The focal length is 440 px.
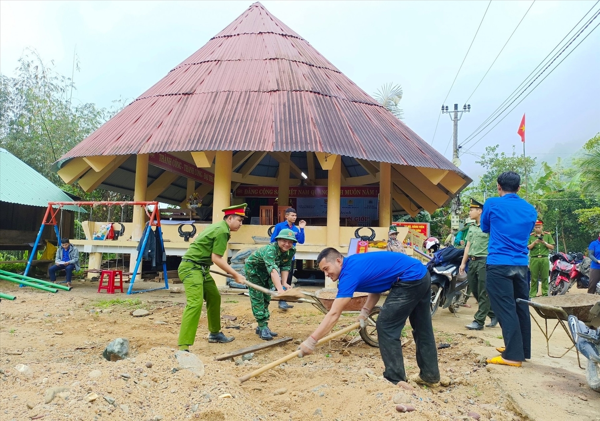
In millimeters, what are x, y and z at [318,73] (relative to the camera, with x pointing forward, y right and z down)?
(13305, 545, -4106)

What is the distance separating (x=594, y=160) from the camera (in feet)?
57.0

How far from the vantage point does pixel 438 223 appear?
84.2 feet

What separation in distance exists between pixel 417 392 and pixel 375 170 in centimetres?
1230

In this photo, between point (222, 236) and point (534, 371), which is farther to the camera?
point (222, 236)

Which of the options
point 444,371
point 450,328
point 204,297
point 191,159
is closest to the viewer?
point 444,371

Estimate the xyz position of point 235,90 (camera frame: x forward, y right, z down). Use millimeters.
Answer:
(11930, -1734, -3220)

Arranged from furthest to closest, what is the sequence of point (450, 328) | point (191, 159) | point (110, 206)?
point (191, 159) → point (110, 206) → point (450, 328)

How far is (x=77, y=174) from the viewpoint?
12523 mm

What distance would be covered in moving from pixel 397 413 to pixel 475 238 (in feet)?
14.6

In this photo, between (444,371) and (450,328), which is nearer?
(444,371)

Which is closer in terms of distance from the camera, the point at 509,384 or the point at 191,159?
the point at 509,384

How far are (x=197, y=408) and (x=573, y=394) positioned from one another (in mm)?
3125

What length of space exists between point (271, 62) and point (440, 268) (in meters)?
8.38

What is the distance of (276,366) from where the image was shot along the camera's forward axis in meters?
4.72

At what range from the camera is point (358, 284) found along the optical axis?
140 inches

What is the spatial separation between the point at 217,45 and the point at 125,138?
16.6 feet

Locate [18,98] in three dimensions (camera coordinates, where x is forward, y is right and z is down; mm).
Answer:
(22766, -14412, -5756)

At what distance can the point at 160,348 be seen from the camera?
4.31 metres

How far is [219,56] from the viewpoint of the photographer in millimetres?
13648

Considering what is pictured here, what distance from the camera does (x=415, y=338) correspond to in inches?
156

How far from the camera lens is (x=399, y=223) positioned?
1568cm

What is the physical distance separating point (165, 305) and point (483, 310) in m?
5.62
